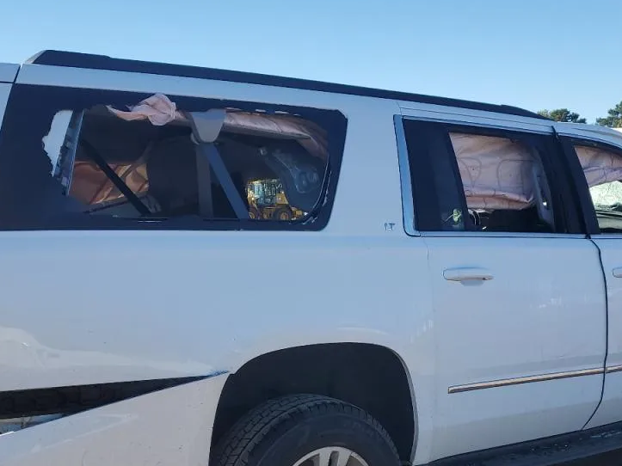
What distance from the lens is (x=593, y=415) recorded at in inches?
158

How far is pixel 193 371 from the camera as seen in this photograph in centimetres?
265

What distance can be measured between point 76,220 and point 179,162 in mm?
819

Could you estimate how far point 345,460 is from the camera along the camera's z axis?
3010 millimetres

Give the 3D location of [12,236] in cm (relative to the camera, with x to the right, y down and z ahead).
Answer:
(-91, 1, 242)

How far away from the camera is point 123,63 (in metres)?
2.94

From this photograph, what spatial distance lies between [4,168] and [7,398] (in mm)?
713

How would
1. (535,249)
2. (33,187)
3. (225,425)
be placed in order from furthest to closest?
1. (535,249)
2. (225,425)
3. (33,187)

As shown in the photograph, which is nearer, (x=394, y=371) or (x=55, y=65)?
(x=55, y=65)

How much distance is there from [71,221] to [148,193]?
0.87 metres

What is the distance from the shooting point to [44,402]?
2.41 metres

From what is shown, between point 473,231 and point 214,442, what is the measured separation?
4.99ft

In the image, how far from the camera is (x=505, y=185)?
13.2 ft

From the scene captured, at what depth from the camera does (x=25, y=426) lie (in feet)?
7.79

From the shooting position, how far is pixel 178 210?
3.16 m

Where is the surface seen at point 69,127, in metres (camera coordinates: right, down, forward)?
(-0.81, -0.35, 2.69)

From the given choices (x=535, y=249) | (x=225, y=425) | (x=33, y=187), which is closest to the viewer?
(x=33, y=187)

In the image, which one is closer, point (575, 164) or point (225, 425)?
point (225, 425)

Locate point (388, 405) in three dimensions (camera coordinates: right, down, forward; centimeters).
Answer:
(34, 76, 343)

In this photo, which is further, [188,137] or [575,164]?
[575,164]

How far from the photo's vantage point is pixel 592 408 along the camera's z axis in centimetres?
396

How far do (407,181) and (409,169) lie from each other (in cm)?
7

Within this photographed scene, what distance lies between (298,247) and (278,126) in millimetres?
581
